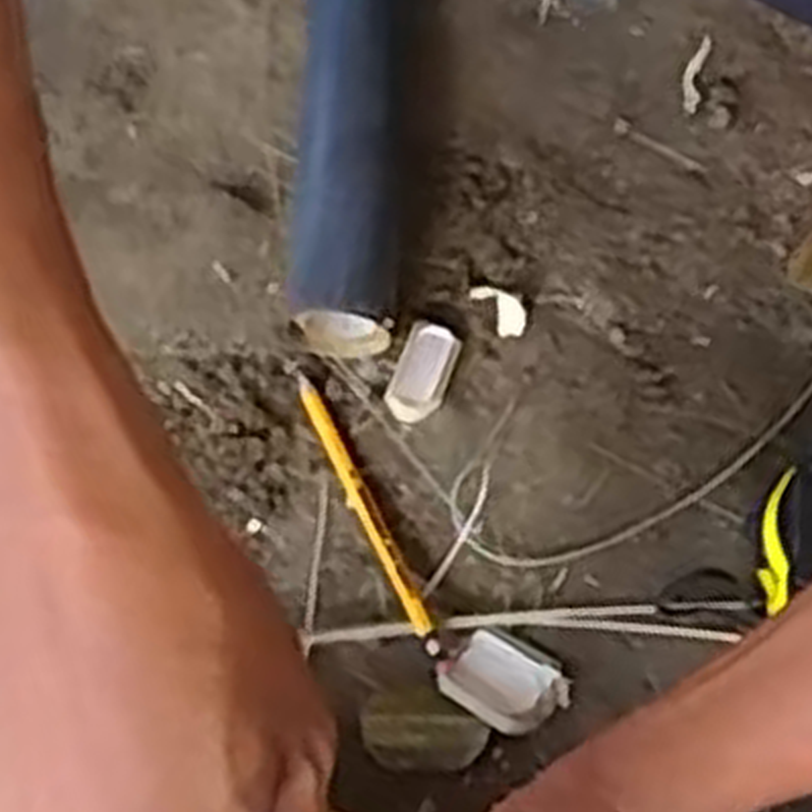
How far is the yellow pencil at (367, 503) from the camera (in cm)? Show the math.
Opposite edges: (298, 379), (439, 653)
Real size across the view ≈ 12.7 cm
Size in pixels = √((439 − 298)² + (653 − 379)²) = 308 px
Focal length ≈ 1460 px
Distance from the camera = focal length × real size / size in pixels = 1460 × 12.7 / 308 = 60.2 cm
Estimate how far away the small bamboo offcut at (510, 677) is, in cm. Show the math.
Opposite edges: (444, 646), (553, 716)
Real size across the view ≈ 5.1 cm
Size in pixels = √((553 − 444)² + (716 − 646)²) = 130 px
Distance from the camera = focal length × real size / size in pixels = 1460 × 5.1 / 130 = 57.3 cm
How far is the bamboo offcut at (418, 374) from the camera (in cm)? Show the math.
Opposite edges: (443, 325), (402, 425)
Real size across the view ≈ 4.6 cm
Size in pixels = √((443 − 402)² + (425 − 325)²) = 108 px
Distance from the camera = focal length × real size / size in pixels = 1460 × 4.6 / 108 = 62.2 cm
